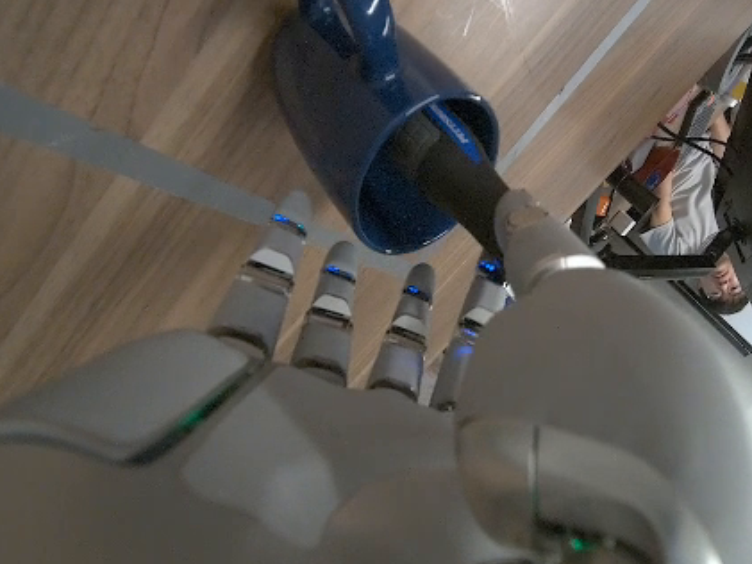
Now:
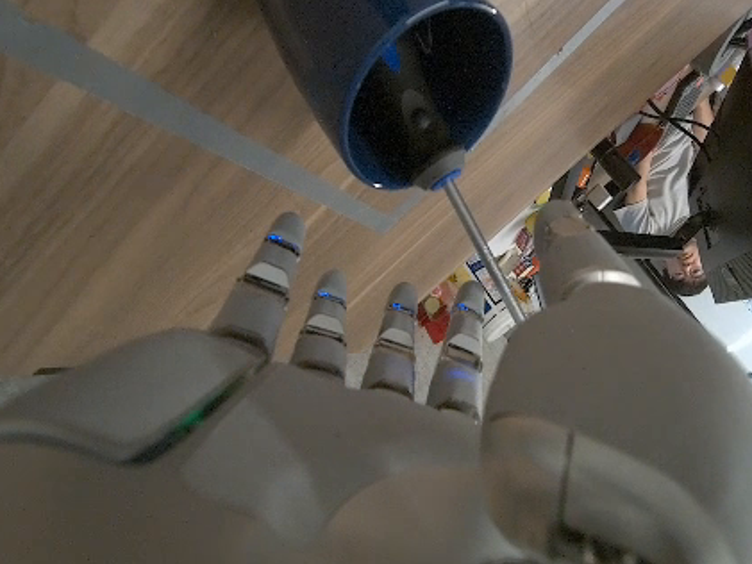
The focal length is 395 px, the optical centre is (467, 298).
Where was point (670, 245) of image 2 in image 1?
[702, 263]
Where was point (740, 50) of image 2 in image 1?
[748, 65]
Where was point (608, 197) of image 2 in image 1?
[631, 222]
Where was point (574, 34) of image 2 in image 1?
[573, 75]
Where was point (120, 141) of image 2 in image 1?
[168, 221]
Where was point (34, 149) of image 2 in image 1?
[98, 236]
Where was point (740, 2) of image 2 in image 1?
[739, 20]
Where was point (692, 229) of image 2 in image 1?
[722, 244]
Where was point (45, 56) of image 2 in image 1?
[107, 157]
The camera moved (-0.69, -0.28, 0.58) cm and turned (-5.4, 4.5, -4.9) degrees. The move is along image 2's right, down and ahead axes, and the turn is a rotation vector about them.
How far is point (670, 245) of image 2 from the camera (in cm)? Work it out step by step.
Same point in image 1: (702, 263)
Lens distortion: small
Without the rotation = (702, 263) rotated by (5.4, -4.5, 4.9) degrees = (668, 246)
Disparity in x = 668 - 670 = -2 px, too small to triangulate
Depth by eye ≈ 89.0 cm
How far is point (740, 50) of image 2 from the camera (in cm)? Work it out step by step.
Same point in image 1: (748, 65)
Lens distortion: small, but non-square pixels can throw off triangulation
Depth by eye ≈ 86.5 cm
